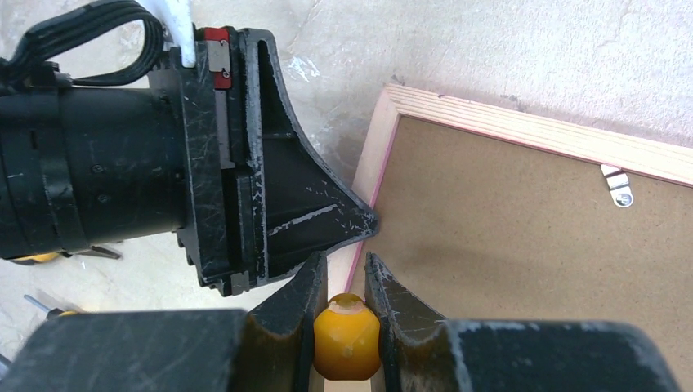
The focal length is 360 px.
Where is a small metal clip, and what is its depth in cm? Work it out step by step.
Position in the image: (617, 179)
Endpoints: (611, 166), (627, 207)
Size in the image = sqrt((627 - 611)^2 + (207 - 166)^2) = 44 px
True size: about 2.0 cm
Distance = focal length * true size / size in the image = 360 * 2.0 / 44 = 16.4 cm
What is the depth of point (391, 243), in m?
0.205
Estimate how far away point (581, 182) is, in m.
0.168
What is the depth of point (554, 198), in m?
0.172
